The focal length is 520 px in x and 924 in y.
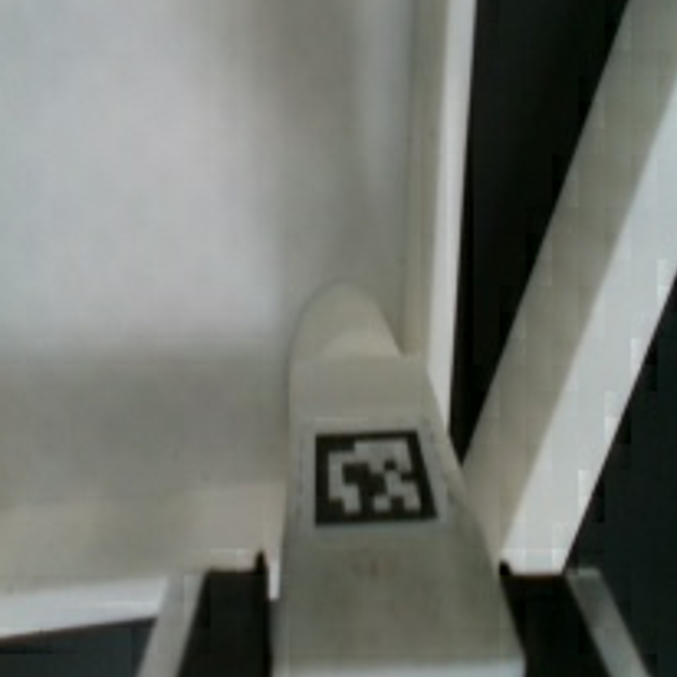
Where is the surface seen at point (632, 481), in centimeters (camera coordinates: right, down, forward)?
(11.2, 3.1, 19.7)

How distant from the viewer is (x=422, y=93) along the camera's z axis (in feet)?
0.493

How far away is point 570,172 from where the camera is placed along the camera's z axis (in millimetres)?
167

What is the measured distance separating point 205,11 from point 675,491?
0.196 m

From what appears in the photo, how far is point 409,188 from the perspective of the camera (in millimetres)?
156

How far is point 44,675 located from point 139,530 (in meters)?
0.046

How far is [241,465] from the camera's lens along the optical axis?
0.533 feet

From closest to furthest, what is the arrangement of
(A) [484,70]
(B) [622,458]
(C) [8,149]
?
(C) [8,149]
(A) [484,70]
(B) [622,458]

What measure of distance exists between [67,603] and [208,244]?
67 millimetres

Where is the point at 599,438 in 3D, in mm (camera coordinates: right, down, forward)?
(77, 17, 152)

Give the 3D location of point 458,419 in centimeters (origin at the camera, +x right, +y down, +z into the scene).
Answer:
(4.1, 1.6, 17.8)

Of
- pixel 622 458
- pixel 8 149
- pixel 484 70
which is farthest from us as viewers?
pixel 622 458

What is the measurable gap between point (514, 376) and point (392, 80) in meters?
0.067

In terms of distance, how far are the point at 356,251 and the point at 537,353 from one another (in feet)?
0.194

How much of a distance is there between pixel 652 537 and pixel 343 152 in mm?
152

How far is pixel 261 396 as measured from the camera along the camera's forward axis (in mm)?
160

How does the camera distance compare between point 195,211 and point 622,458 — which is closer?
point 195,211

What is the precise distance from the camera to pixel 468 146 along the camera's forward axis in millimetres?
160

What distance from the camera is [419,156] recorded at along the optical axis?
0.500 ft

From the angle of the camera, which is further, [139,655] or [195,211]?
[139,655]

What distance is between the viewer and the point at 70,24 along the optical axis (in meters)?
0.133

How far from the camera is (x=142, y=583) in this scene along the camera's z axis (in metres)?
0.146
